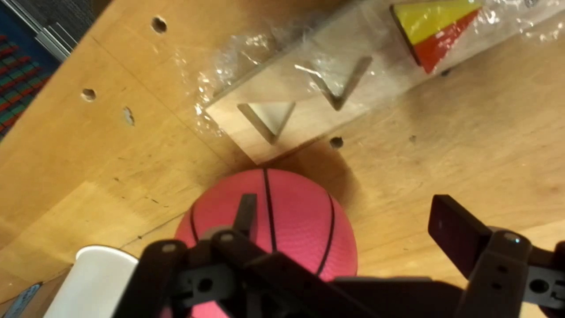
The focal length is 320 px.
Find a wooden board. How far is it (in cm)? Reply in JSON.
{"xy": [359, 36], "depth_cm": 16.0}
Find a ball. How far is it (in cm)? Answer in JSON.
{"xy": [305, 230], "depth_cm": 18.1}
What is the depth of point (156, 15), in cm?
18.5
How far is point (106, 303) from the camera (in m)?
0.317
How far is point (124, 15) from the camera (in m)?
0.187
